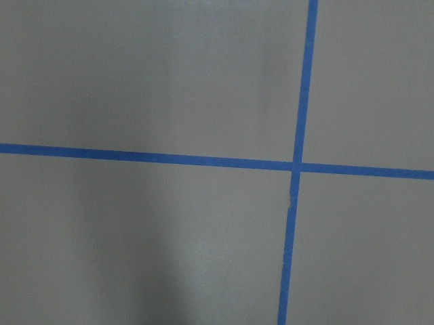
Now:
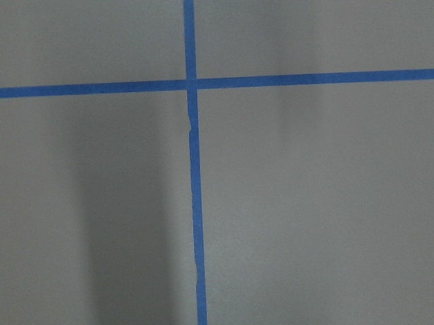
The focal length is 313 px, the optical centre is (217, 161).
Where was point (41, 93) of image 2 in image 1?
[157, 159]
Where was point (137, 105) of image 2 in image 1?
[244, 179]
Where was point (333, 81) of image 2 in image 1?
[414, 176]
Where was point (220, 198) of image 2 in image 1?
[306, 269]
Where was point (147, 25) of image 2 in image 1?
[264, 110]
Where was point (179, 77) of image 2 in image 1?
[285, 159]
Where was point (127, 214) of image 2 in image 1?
[221, 277]
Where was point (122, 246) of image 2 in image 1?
[211, 305]
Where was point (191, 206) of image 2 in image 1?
[279, 274]
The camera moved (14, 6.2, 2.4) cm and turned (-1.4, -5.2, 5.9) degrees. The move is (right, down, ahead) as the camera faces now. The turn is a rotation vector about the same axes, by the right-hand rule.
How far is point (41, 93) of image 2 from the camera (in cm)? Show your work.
Same point in image 1: (157, 159)
Lens distortion: small
Corrected for the turn = (157, 159) rotated by (1.4, 5.2, -5.9) degrees = (186, 156)
Shift in x = 186 - 41 = 145 px
Pixels from centre = 186 - 217 = -31 px
Depth = (focal length * move right - pixels from centre * move ahead) / shift = (313 * 14 - (-31) * 2.4) / 145 = (4382 - (-74.4)) / 145 = 4456.4 / 145 = 30.7 cm
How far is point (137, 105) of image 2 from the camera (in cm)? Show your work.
Same point in image 1: (244, 179)
Lens distortion: small
Corrected for the turn = (244, 179) rotated by (1.4, 5.2, -5.9) degrees = (274, 167)
Shift in x = 274 - 137 = 137 px
Pixels from centre = 274 - 217 = 57 px
Depth = (focal length * move right - pixels from centre * move ahead) / shift = (313 * 14 - 57 * 2.4) / 137 = (4382 - 136.8) / 137 = 4245.2 / 137 = 31.0 cm
